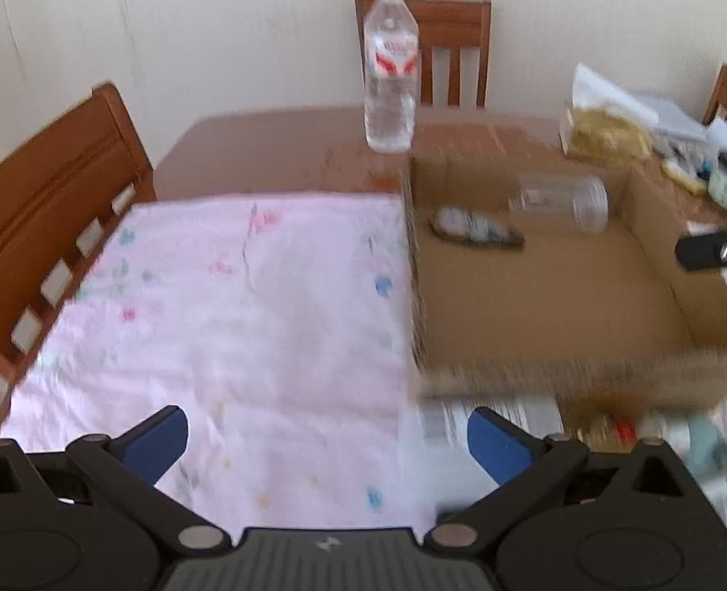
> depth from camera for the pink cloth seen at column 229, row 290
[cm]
34.8 cm
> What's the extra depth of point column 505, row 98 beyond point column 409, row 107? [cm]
72.4 cm
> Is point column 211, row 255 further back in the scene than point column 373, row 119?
nope
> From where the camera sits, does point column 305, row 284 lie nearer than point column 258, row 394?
nope
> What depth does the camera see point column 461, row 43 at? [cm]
105.2 cm
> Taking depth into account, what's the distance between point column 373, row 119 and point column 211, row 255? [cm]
27.3 cm
